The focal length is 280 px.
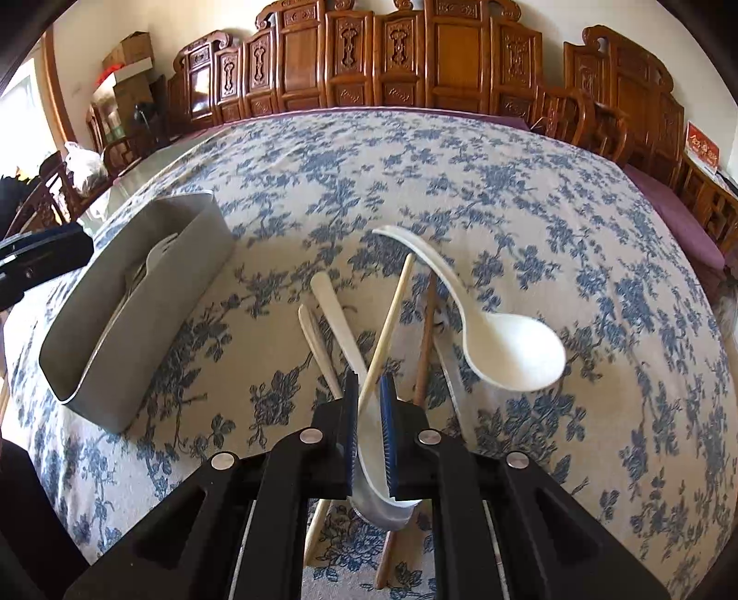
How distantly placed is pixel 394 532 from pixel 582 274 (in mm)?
235

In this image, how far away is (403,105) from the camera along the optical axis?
3.151 feet

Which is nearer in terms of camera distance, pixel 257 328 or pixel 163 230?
pixel 257 328

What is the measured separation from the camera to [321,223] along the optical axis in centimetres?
24.7

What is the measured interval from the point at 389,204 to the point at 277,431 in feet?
0.712

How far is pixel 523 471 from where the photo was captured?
0.061m

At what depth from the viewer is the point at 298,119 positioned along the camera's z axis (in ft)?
1.721

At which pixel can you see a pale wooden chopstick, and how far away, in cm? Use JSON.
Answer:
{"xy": [392, 305], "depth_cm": 17.9}

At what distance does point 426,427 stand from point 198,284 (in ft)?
0.647

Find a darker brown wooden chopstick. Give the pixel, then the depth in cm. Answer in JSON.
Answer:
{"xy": [427, 342], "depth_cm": 16.5}

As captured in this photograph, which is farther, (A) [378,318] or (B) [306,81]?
(B) [306,81]

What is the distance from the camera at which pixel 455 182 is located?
28.1cm

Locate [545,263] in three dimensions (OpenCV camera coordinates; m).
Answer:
(0.147, -0.040, 0.199)

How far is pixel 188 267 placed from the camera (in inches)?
7.16

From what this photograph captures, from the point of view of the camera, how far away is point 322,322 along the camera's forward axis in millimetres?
179

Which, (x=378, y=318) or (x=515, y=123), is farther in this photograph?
(x=515, y=123)

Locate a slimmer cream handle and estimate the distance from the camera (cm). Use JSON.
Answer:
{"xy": [309, 333], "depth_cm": 17.5}

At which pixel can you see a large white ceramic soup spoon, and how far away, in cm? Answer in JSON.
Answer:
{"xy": [508, 351], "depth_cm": 14.5}

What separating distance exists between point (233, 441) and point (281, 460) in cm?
9.1

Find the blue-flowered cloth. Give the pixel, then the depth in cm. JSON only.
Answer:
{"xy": [461, 162], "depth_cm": 31.8}

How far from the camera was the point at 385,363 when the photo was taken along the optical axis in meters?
0.158

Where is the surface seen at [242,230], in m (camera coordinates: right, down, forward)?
(-0.124, -0.081, 0.254)

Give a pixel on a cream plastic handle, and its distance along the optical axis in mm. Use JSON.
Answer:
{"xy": [332, 309], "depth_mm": 178}
